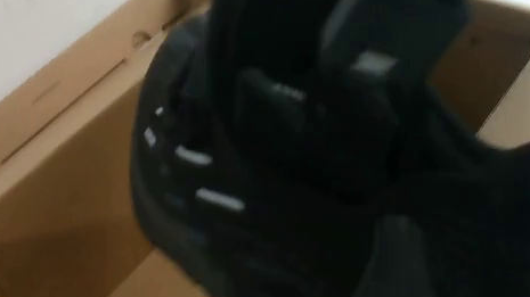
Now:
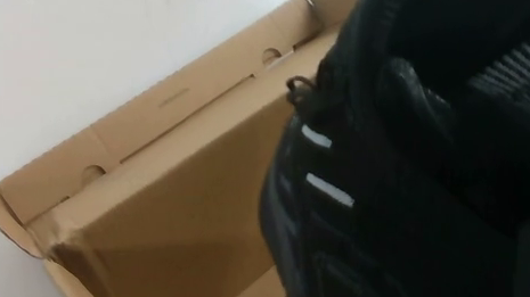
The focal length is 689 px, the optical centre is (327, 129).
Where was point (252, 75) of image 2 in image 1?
[124, 60]
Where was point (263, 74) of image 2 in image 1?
[135, 58]
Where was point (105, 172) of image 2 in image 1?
out of view
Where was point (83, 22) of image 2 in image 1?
out of view
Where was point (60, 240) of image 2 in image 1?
out of view
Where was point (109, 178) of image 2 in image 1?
out of view
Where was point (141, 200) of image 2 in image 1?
[20, 194]
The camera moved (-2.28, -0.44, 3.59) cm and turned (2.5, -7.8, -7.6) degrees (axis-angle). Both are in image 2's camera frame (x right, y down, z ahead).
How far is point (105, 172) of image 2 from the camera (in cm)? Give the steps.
In image 1: out of view, so can't triangulate
Depth ≈ 57.6 cm
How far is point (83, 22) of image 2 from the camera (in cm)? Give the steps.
In image 1: out of view, so can't triangulate
Depth ≈ 58.5 cm
